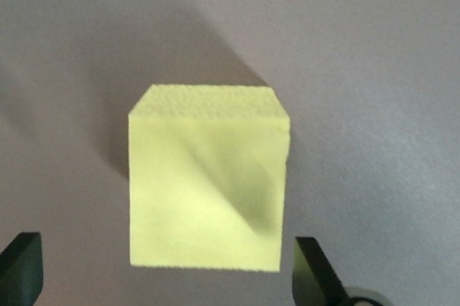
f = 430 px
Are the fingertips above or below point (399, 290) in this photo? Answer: above
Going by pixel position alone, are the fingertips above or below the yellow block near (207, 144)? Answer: below
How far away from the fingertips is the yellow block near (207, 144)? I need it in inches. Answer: 1.9 in
